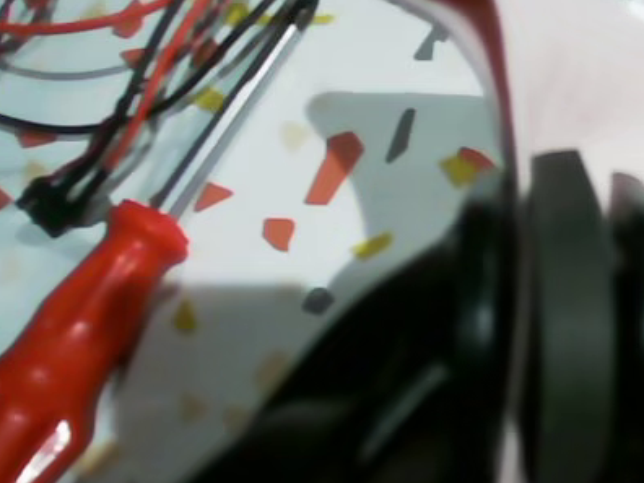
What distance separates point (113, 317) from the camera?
204 millimetres

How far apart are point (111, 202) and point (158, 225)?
2.7cm

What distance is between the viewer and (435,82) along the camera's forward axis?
225 millimetres

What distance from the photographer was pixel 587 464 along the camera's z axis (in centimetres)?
8.5

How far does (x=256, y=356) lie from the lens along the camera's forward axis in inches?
8.12

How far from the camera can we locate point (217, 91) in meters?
0.239

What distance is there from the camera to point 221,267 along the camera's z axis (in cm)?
21.8

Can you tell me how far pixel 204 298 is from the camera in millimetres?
216

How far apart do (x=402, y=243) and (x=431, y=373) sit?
5.05 inches

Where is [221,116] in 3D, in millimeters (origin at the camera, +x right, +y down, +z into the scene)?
(-22, -30, 229)

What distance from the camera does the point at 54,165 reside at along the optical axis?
0.243 m

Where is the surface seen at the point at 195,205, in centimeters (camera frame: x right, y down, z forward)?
(-2.8, -0.8, 22.7)

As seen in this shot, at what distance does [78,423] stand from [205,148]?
0.072 meters

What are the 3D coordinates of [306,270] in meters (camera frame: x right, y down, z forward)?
(-0.002, 0.007, 0.211)

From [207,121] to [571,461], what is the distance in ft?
0.549

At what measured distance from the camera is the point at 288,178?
22.4 cm
